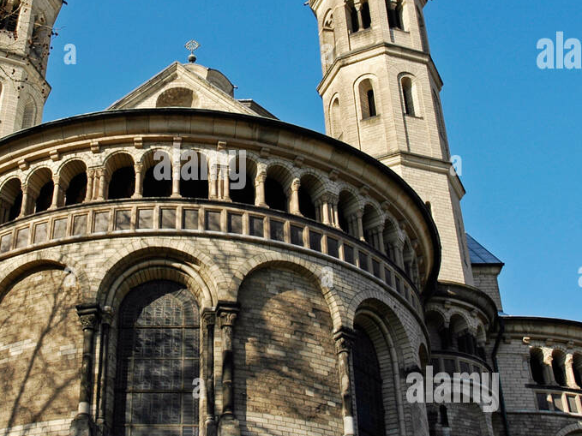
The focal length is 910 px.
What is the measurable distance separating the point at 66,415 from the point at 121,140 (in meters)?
6.11

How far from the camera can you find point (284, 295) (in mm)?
18615

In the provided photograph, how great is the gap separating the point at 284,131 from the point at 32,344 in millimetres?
7122

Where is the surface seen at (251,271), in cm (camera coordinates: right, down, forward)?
(-80, 106, 1832)

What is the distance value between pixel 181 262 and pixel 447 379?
10.5 m

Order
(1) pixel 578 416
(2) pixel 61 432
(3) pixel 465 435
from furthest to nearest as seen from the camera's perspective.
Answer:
(1) pixel 578 416
(3) pixel 465 435
(2) pixel 61 432

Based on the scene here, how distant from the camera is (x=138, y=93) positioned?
1083 inches

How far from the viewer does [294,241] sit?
19235 millimetres

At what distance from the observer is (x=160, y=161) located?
19398 mm

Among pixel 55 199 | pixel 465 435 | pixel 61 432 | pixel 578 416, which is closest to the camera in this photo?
pixel 61 432

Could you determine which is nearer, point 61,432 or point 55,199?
point 61,432

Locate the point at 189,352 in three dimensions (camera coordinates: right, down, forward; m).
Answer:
(-1.97, 2.59, 17.52)

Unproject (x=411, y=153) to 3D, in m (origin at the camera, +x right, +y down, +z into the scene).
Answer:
(4.23, -2.29, 33.00)

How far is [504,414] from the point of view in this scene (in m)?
29.6

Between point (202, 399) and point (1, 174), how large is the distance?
7.51 m

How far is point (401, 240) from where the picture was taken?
73.8 ft

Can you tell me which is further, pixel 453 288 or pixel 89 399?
pixel 453 288

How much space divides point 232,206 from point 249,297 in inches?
78.9

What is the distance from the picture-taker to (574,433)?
2999cm

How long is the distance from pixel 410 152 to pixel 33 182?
16.7 meters

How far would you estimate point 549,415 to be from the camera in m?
29.9

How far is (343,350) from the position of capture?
60.9 ft
